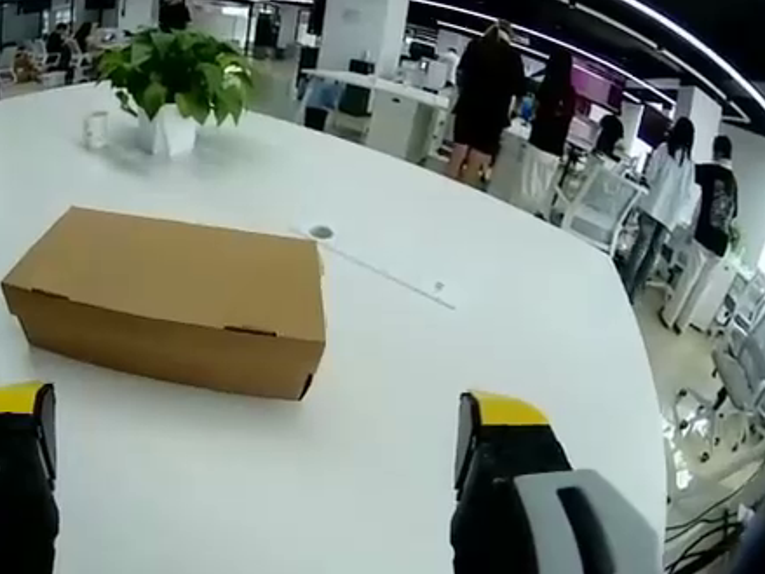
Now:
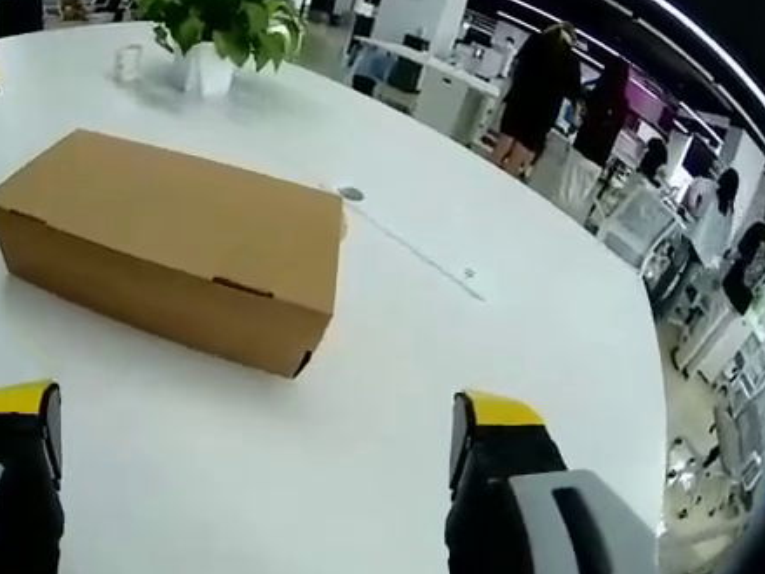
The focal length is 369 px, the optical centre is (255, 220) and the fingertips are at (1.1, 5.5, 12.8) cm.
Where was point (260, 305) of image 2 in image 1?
[261, 343]
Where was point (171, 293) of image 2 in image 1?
[179, 344]
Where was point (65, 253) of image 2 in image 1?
[81, 322]
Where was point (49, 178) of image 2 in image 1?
[57, 257]
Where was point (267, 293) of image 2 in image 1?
[271, 333]
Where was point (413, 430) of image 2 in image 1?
[412, 429]
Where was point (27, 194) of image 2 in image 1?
[40, 274]
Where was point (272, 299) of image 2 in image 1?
[275, 337]
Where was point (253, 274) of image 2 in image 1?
[253, 319]
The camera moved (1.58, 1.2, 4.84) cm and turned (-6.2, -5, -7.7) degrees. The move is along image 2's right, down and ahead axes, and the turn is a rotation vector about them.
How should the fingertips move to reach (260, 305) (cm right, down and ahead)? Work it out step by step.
In image 1: (261, 343)
Lens distortion: small
Without the rotation = (261, 343) rotated by (6.2, 5, 7.7) degrees = (279, 302)
Parallax in x = 279 - 260 = 19 px
Pixels from centre = 279 - 255 = 24 px
Depth = (focal length * move right - pixels from centre * move ahead) / parallax = (369 * 1.58 - 24 * 4.84) / 19 = (583.02 - 116.16) / 19 = 466.86 / 19 = 24.6 cm
Right of the camera = (x - centre x) * depth / focal length = (260 - 255) * 24.6 / 369 = 0.3 cm
Down from the camera = (y - centre y) * depth / focal length = (305 - 220) * 24.6 / 369 = 5.7 cm
From the fingertips = (right, down, depth) - fingertips = (0.3, 5.7, 24.6) - (1.1, 5.5, 12.8) = (-0.8, 0.2, 11.8) cm
Between the fingers? no
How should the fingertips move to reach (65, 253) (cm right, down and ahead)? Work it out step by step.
In image 1: (81, 322)
Lens distortion: significant, but it mostly cancels in the depth
Without the rotation = (81, 322) rotated by (6.2, 5, 7.7) degrees = (113, 257)
Parallax in x = 113 - 65 = 48 px
Pixels from centre = 113 - 255 = -142 px
Depth = (focal length * move right - pixels from centre * move ahead) / parallax = (369 * 1.58 - (-142) * 4.84) / 48 = (583.02 - (-687.28)) / 48 = 1270.3 / 48 = 26.5 cm
Right of the camera ~ -15.1 cm
Down from the camera ~ 2.7 cm
From the fingertips = (right, down, depth) - fingertips = (-15.1, 2.7, 26.5) - (1.1, 5.5, 12.8) = (-16.2, -2.8, 13.7) cm
Between the fingers? no
